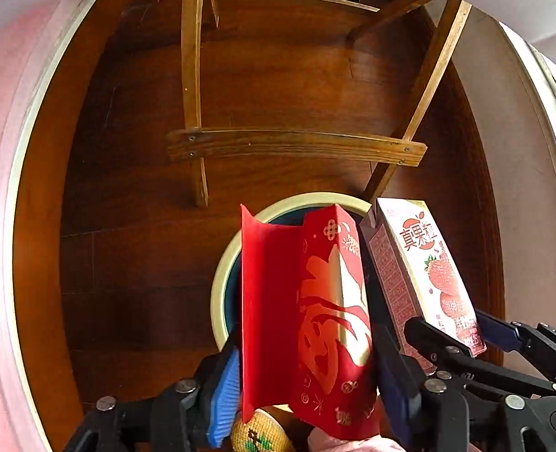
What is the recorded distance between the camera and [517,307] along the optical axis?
0.456 m

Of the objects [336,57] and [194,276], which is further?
[336,57]

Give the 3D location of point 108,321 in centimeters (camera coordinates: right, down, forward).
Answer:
(-33.6, 17.1, 45.6)

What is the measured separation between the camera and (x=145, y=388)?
442 millimetres

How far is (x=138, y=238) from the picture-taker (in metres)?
0.497

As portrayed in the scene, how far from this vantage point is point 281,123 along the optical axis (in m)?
0.592

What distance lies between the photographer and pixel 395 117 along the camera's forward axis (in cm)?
64.4

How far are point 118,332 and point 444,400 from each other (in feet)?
1.827

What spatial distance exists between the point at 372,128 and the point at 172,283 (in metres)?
0.553

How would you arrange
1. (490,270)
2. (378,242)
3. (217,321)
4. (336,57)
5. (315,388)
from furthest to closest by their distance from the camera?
1. (336,57)
2. (490,270)
3. (217,321)
4. (378,242)
5. (315,388)

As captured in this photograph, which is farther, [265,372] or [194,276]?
[194,276]

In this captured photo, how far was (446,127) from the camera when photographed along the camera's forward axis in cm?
66.0

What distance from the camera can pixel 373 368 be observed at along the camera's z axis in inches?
3.35

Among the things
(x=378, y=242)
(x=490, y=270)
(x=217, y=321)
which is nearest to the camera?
(x=378, y=242)

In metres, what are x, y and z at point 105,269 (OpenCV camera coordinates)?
(-0.341, 0.072, 0.476)

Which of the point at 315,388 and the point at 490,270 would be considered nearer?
the point at 315,388

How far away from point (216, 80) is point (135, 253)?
0.423 metres

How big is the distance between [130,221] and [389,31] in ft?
3.074

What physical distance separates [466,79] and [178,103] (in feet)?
2.450

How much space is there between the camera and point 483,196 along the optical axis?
1.900 ft

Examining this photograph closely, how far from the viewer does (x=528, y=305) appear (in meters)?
0.421

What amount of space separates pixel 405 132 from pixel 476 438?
45.0 centimetres

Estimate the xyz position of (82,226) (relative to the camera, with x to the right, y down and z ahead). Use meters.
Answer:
(-0.405, -0.013, 0.484)
